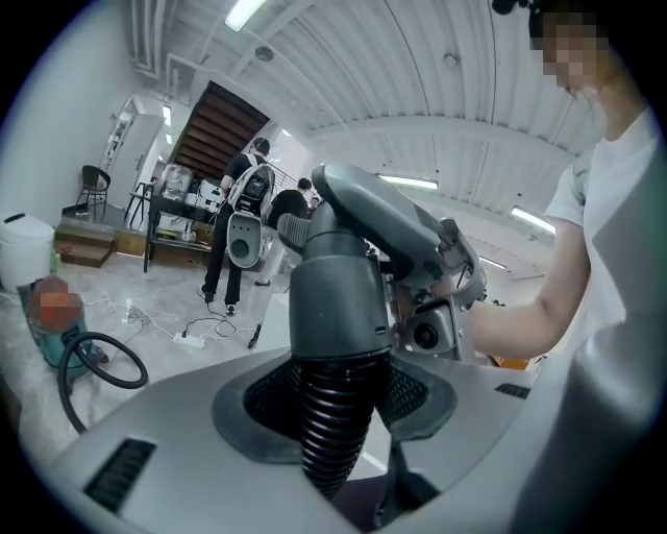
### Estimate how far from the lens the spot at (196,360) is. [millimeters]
760 millimeters

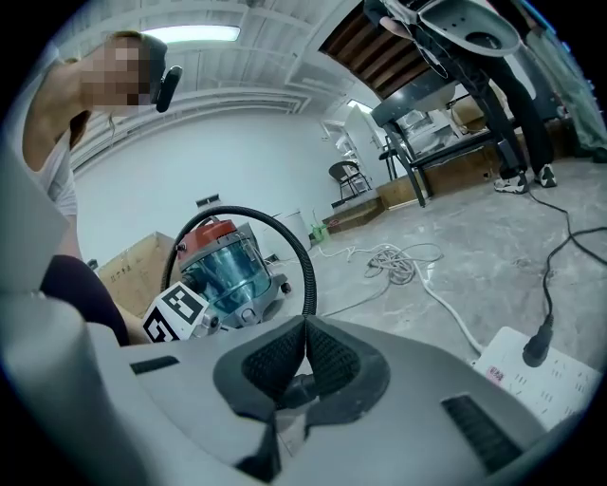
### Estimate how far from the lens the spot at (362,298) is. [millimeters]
381 millimeters

